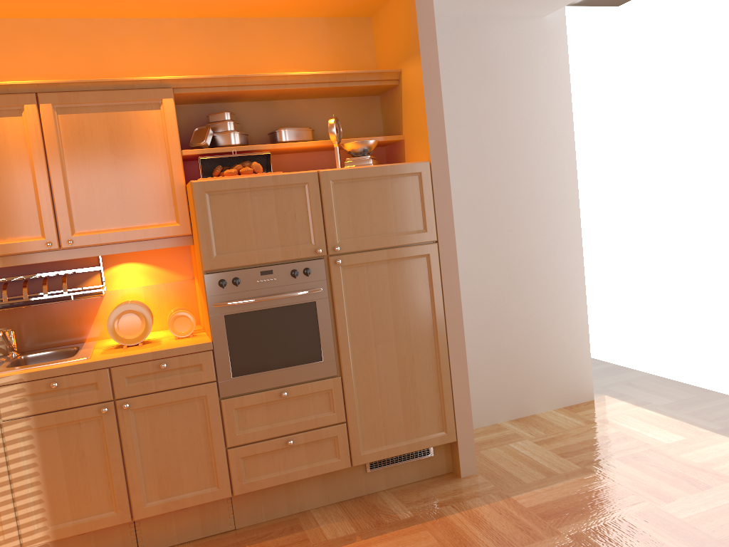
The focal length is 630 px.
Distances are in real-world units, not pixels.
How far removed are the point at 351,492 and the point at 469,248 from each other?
1.66m

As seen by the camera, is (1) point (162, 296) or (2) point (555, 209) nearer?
(1) point (162, 296)

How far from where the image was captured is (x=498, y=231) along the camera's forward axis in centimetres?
408

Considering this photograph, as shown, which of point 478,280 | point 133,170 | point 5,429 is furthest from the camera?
point 478,280

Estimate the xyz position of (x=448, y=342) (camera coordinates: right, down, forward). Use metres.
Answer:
(0.44, 0.37, 3.33)

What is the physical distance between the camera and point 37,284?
126 inches

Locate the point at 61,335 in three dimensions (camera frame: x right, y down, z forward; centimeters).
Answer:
(-156, 32, 325)

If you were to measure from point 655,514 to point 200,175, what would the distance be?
2.62m

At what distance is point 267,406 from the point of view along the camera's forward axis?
3034 mm

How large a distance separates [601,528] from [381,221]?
5.65 ft

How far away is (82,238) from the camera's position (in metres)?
2.96

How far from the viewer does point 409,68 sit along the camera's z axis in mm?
3321

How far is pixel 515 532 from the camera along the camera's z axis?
9.17 ft

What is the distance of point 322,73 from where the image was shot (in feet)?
10.7

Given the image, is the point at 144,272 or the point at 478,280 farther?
the point at 478,280

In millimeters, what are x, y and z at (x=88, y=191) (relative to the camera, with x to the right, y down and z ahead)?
(-1295, -383, 2963)

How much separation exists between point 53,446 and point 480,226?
2677mm

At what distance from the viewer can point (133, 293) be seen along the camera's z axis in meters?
3.35

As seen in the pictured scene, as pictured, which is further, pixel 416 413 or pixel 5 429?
pixel 416 413

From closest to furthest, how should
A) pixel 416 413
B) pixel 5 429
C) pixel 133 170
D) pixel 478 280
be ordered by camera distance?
pixel 5 429 < pixel 133 170 < pixel 416 413 < pixel 478 280

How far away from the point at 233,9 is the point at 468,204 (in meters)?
1.78

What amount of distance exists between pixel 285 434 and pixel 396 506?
26.5 inches

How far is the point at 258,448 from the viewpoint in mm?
3021
